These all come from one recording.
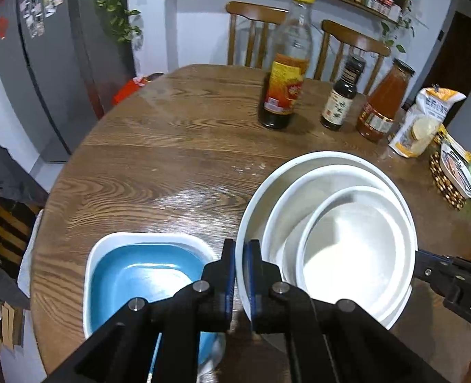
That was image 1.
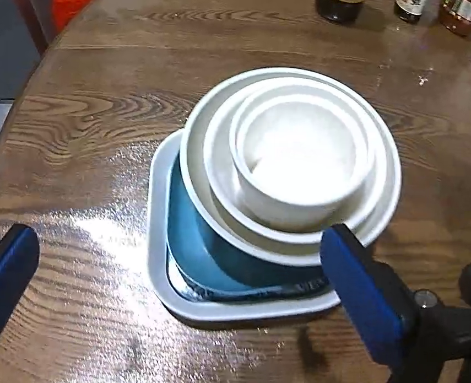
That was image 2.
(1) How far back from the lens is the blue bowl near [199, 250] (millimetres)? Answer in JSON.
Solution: {"estimate_mm": 229}
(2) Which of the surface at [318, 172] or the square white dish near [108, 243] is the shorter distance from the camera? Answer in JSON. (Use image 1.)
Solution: {"estimate": "surface at [318, 172]"}
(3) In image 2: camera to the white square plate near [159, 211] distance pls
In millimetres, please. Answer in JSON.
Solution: {"estimate_mm": 240}
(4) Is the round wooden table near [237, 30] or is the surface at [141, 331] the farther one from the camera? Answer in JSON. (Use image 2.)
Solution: {"estimate": "round wooden table near [237, 30]"}
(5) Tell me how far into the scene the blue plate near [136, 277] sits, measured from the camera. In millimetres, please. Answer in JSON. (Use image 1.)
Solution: {"estimate_mm": 191}
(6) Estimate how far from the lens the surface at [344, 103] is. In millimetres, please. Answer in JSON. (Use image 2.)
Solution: {"estimate_mm": 206}
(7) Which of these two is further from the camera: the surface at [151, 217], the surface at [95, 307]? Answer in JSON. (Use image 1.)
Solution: {"estimate": "surface at [151, 217]"}
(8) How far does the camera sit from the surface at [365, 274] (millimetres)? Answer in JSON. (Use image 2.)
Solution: {"estimate_mm": 89}
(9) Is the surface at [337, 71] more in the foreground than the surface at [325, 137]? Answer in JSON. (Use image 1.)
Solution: {"estimate": false}
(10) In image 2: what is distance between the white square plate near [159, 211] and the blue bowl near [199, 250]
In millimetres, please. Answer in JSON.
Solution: {"estimate_mm": 41}
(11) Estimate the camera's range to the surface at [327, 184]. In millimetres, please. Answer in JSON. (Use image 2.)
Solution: {"estimate_mm": 193}
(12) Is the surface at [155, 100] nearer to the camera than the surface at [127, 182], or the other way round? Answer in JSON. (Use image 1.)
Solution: {"estimate": "surface at [127, 182]"}
